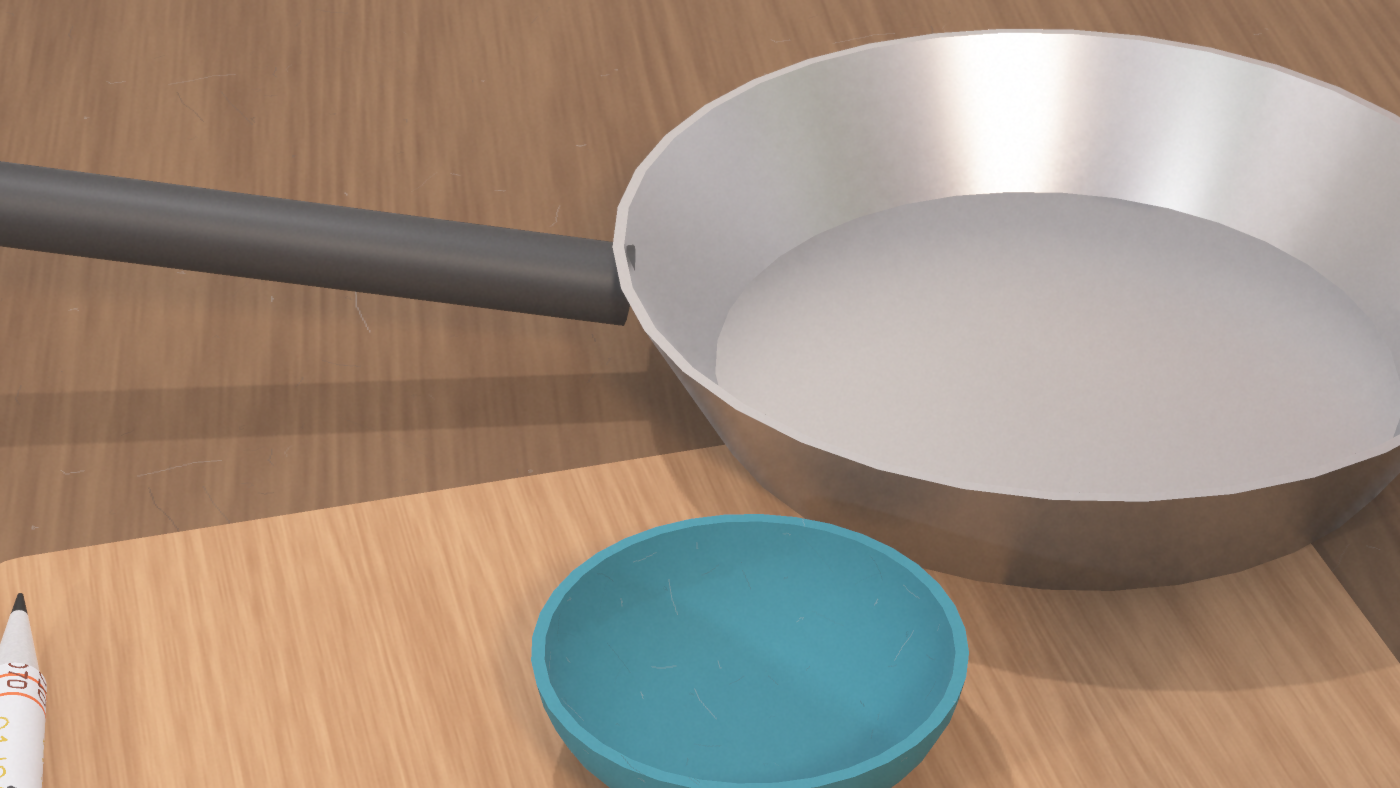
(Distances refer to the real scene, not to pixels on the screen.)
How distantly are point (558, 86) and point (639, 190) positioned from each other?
157 millimetres

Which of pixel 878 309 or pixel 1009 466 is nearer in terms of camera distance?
pixel 1009 466

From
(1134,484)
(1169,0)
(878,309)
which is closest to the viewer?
(1134,484)

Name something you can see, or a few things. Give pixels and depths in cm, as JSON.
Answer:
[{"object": "bowl", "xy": [749, 657], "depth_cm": 65.8}]

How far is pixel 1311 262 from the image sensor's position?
803 mm

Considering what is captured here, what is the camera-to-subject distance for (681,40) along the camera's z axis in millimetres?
936

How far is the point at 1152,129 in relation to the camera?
2.728ft

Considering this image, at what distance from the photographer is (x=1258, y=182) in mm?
817

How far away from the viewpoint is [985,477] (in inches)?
28.29

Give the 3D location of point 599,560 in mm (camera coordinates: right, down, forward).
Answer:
(-23, 39, 646)

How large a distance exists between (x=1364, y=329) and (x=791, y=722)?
232 mm

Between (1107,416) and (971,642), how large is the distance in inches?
3.90

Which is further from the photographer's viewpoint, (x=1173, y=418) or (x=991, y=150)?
(x=991, y=150)

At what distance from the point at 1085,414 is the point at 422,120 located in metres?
0.26

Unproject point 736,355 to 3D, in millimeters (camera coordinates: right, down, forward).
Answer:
(10, -11, 767)

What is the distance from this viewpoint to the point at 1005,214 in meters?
0.83

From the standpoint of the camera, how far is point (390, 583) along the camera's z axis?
690mm

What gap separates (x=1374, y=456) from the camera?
65.5 cm
